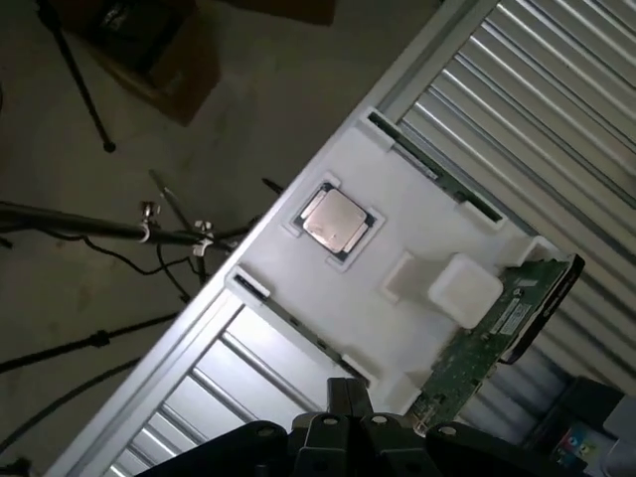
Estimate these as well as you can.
Comparing the point at (183, 60) and the point at (26, 235), the smaller distance from the camera belongs to the point at (183, 60).
The estimated distance from the point at (183, 60) to the point at (600, 298) is 100.3 centimetres.
The distance from the camera to the point at (186, 357) is 32.8 centimetres.
From the lens, the point at (600, 298) is about 33.9 centimetres away.
From the viewpoint of this photo, the point at (307, 250) is 32.6 centimetres away.
As far as I can tell, the point at (26, 240) is 117.8 centimetres from the camera.
The picture puts the point at (223, 113) at a depth of 120.7 centimetres.
From the point at (26, 235) to the point at (26, 240) it is 1.8 centimetres.
